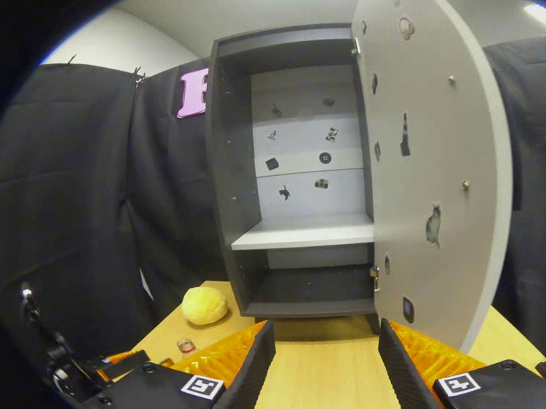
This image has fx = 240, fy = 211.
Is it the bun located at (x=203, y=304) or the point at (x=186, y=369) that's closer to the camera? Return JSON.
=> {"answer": "point at (x=186, y=369)"}
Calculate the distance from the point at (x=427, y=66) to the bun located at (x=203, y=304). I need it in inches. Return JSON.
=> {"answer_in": 31.6}
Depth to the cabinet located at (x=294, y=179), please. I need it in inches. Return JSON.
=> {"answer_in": 29.2}
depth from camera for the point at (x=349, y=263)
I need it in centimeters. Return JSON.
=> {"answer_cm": 75.1}
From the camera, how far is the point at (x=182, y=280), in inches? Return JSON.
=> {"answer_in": 33.8}
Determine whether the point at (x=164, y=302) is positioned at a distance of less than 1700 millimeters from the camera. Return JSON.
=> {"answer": true}
